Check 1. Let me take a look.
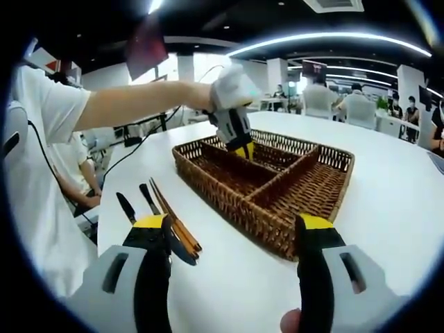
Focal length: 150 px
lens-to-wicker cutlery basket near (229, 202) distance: 7.2 inches
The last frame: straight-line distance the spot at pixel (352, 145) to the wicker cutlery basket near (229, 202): 20.2 inches
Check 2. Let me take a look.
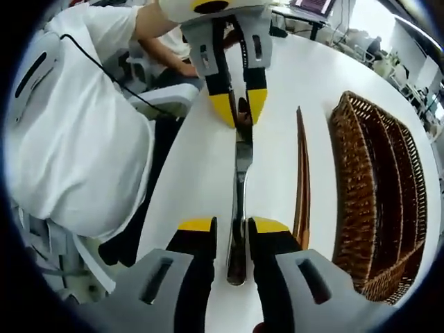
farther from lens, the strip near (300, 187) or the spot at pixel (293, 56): the spot at pixel (293, 56)
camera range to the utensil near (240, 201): 5.4 inches
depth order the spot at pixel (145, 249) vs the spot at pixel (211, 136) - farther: the spot at pixel (211, 136)
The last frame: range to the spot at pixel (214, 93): 5.8 inches
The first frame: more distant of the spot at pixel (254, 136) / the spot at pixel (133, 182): the spot at pixel (254, 136)
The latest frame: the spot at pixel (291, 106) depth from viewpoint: 7.9 inches
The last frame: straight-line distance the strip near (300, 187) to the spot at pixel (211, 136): 4.6 inches
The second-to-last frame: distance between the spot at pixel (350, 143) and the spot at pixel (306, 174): 13.8 inches
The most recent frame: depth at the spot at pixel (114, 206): 7.3 inches
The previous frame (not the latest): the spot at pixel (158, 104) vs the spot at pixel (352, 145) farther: the spot at pixel (352, 145)
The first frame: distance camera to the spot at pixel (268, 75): 208.1 inches
